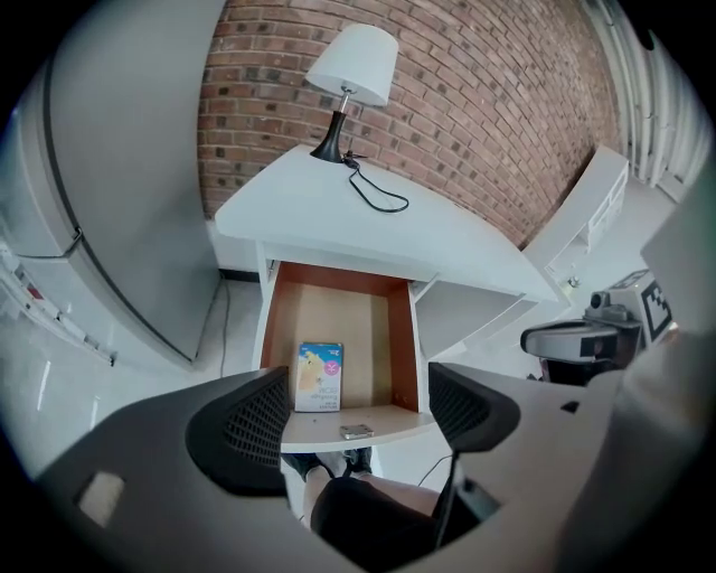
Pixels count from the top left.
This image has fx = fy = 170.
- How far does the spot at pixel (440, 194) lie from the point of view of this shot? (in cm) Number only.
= 75
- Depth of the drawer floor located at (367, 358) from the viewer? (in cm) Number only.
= 37
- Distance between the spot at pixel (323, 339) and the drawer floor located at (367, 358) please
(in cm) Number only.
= 11
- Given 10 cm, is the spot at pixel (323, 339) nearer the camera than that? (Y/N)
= N.
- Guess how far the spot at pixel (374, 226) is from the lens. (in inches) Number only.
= 9
